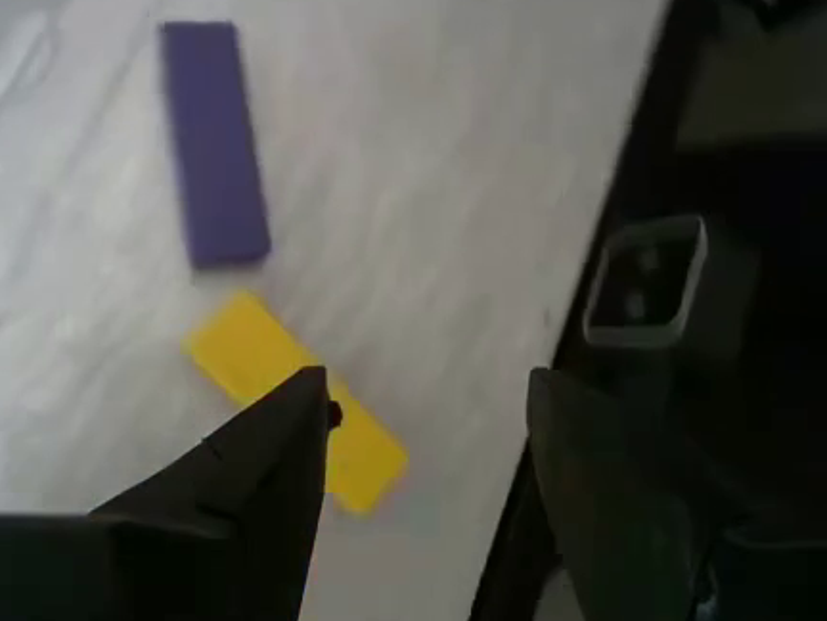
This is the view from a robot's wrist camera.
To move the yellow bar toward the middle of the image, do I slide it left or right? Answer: right
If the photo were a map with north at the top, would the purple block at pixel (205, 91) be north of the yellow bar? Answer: yes
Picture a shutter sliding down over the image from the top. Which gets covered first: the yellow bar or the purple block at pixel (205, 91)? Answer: the purple block
